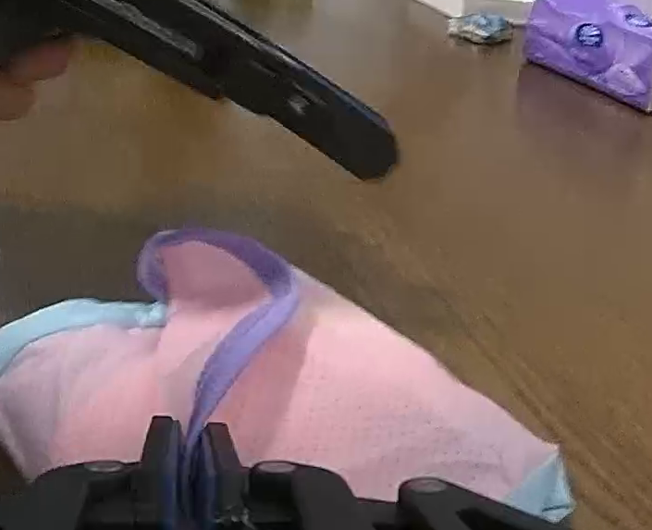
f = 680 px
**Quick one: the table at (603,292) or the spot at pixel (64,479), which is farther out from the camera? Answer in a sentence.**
Seen from the camera, of the spot at pixel (64,479) and the table at (603,292) the further one is the table at (603,292).

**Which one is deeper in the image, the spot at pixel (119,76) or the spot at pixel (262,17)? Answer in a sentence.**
Comparing the spot at pixel (262,17) with the spot at pixel (119,76), the object at greater depth is the spot at pixel (262,17).

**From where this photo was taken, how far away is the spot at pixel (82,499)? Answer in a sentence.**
The distance between the camera and the spot at pixel (82,499) comes out to 8.1 cm.

